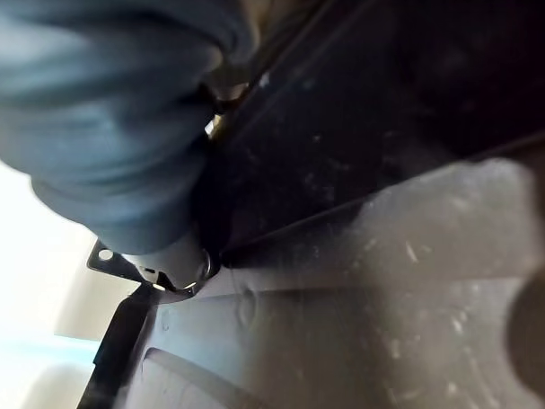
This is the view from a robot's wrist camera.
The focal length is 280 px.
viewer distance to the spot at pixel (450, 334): 0.048 metres
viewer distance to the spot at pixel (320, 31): 0.056 metres
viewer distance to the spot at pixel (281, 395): 0.073 metres
